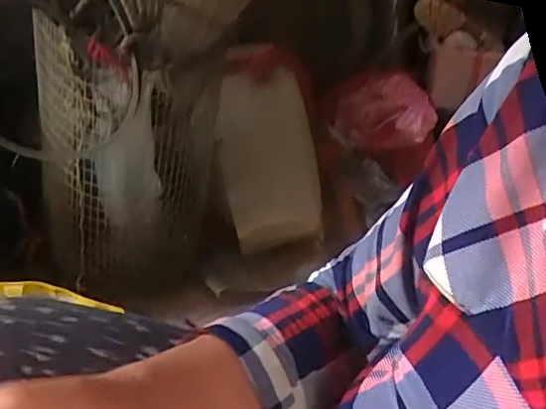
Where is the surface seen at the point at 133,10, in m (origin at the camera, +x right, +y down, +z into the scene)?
(-0.161, -0.224, 0.645)

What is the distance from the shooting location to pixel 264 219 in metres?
1.15

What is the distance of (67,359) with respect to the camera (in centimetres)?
44.9

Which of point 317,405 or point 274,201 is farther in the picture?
point 274,201

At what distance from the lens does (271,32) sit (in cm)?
116.2

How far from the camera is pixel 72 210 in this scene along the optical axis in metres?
0.92

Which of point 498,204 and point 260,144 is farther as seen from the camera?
point 260,144

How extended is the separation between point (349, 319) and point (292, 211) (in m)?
0.84

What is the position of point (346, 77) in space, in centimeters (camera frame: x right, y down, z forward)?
(20.1, -34.4, 152.3)

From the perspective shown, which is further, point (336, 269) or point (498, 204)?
point (336, 269)

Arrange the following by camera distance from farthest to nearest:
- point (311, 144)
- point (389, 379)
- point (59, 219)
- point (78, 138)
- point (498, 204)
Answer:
point (311, 144) → point (59, 219) → point (78, 138) → point (389, 379) → point (498, 204)

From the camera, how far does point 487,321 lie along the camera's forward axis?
265 mm

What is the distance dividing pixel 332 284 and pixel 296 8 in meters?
1.00

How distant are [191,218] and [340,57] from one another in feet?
2.37

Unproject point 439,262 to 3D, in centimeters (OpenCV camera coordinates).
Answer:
(8.4, 2.9, 28.2)

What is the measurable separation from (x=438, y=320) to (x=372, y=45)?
1461 mm

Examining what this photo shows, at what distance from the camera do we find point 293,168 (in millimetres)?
1233

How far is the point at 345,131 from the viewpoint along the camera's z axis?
4.557ft

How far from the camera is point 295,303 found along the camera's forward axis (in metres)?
0.39

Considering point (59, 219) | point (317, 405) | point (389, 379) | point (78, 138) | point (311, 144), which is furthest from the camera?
point (311, 144)

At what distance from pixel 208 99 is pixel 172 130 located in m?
0.09

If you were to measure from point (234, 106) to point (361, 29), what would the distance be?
0.72 m

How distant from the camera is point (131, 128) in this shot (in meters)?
0.74
